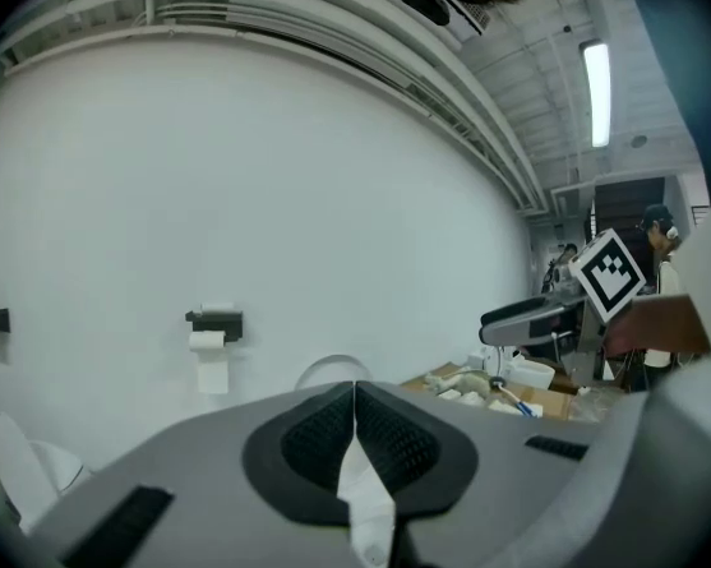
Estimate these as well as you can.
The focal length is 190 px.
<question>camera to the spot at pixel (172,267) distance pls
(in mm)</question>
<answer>About 489 mm</answer>
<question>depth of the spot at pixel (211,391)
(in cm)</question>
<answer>About 48.2 cm</answer>
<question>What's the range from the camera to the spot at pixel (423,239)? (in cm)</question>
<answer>About 112.4 cm</answer>
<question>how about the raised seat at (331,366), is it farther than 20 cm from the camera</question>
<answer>Yes</answer>
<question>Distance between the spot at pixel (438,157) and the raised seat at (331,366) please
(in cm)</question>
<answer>About 162.1 cm</answer>
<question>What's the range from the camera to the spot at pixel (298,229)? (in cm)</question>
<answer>About 72.6 cm</answer>
